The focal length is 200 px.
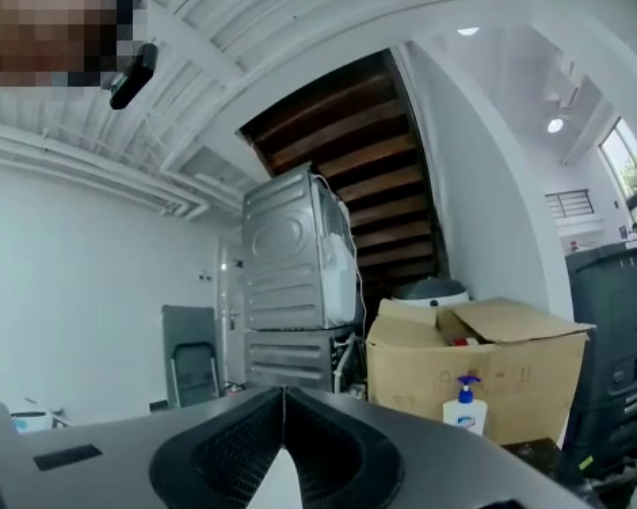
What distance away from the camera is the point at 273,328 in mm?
917

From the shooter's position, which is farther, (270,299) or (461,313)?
(270,299)

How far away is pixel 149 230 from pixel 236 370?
192.9 cm

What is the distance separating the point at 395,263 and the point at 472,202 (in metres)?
1.20

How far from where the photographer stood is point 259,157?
5.447 feet

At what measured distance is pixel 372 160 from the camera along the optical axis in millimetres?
1603

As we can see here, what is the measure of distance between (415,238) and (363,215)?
56.8 centimetres

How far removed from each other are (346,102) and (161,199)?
2.03 meters

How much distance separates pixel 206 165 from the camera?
181.1 cm

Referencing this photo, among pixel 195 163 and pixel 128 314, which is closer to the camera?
pixel 128 314

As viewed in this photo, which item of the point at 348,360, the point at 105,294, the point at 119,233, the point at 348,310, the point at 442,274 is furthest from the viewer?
the point at 442,274

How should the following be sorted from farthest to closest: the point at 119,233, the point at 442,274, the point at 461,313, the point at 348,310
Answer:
the point at 442,274
the point at 119,233
the point at 348,310
the point at 461,313

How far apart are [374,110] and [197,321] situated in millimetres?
2515

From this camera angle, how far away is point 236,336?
7.515 ft

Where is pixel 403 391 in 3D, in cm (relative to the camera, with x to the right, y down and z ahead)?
(21.2, 32.1, 41.2)

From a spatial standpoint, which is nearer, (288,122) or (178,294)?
(288,122)

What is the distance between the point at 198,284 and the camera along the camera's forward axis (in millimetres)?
2111

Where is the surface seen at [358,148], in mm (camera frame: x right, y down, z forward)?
(345, -896, 1664)

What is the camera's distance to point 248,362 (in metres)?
0.94

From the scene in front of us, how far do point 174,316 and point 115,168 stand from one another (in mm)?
1501

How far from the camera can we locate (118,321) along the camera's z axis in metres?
1.27

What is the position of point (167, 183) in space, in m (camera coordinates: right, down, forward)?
(-1.438, -0.741, 1.659)

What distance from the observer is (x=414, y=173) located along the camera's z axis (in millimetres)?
1642
